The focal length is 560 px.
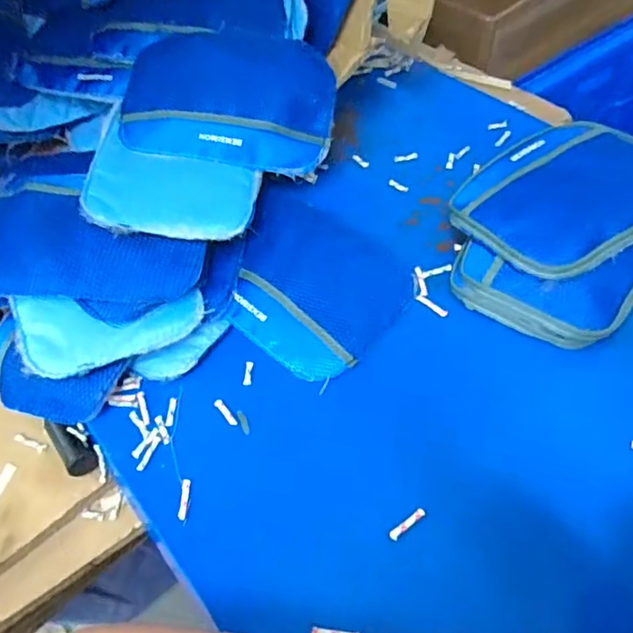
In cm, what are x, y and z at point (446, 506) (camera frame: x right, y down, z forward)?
(9.5, 14.0, 41.3)

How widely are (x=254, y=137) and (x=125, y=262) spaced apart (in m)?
0.178

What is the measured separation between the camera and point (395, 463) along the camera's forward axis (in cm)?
43.0

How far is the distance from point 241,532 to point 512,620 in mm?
186

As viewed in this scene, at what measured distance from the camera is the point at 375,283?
1.647 feet

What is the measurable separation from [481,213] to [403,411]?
0.182 meters

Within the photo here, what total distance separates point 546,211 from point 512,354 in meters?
0.124

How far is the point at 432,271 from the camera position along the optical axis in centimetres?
51.2

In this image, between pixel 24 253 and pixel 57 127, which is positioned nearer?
pixel 24 253

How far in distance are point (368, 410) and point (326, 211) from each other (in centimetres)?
21.1

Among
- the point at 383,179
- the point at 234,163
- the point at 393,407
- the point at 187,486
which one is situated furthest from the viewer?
the point at 383,179

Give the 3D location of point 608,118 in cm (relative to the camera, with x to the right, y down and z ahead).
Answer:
(55.8, -37.8, 107.3)

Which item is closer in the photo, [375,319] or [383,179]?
[375,319]

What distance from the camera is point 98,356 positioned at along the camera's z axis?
1.435ft

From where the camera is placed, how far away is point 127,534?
43.3 cm

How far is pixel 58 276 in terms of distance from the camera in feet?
1.494

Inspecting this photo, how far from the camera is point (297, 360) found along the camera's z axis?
1.510 feet

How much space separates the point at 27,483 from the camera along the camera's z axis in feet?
1.454

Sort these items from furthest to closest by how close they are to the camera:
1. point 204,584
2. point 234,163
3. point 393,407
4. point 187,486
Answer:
point 234,163 → point 393,407 → point 187,486 → point 204,584

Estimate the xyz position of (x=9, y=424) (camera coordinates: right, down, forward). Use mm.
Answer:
(-258, 90, 471)

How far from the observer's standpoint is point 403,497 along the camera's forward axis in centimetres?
41.6

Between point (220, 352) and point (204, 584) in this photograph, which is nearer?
point (204, 584)

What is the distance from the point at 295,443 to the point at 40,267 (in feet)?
0.823
